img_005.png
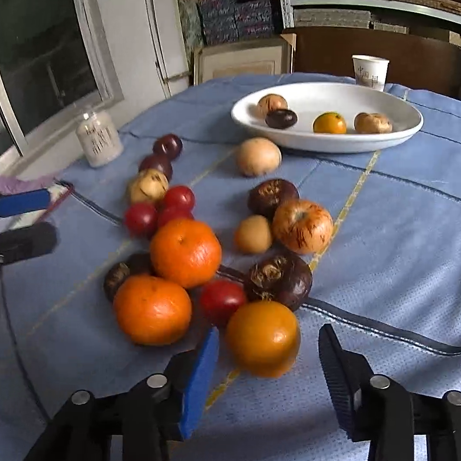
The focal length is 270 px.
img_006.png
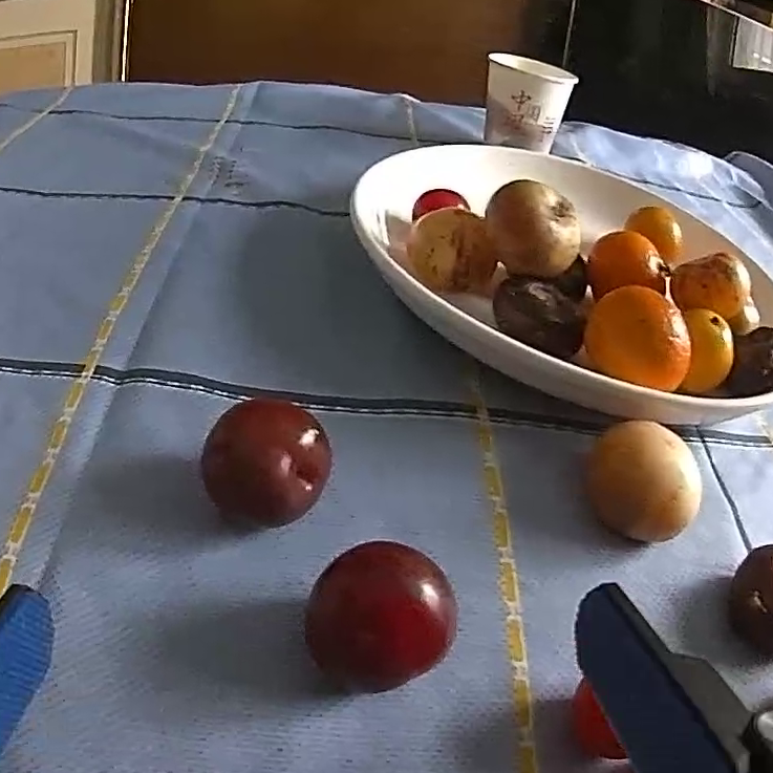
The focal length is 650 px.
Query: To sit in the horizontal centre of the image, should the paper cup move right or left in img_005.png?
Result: left
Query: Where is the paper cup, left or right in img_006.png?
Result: right
